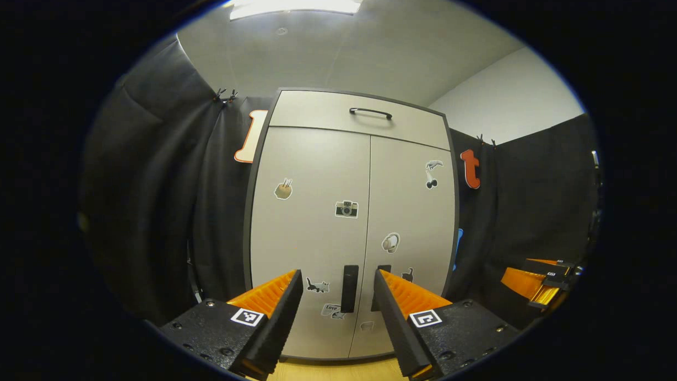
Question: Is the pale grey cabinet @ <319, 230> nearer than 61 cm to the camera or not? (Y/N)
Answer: Y

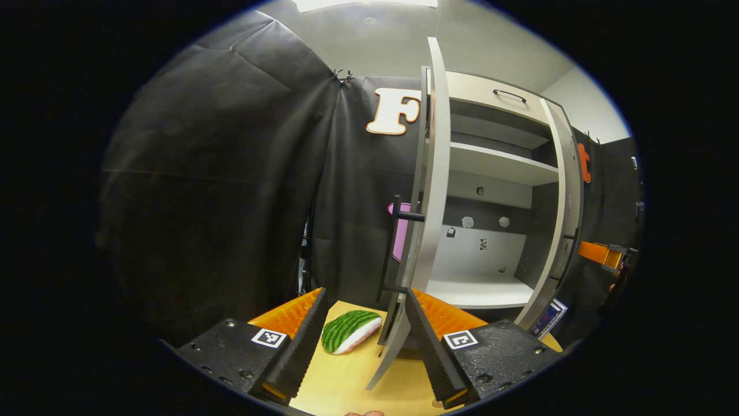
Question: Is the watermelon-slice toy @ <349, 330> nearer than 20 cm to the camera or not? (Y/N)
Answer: N

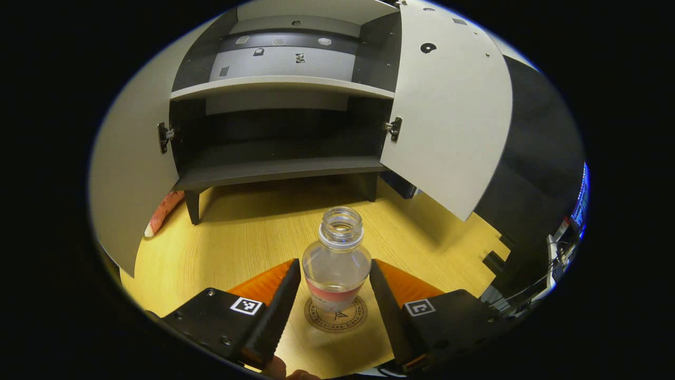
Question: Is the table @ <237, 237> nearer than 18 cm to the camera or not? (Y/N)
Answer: N

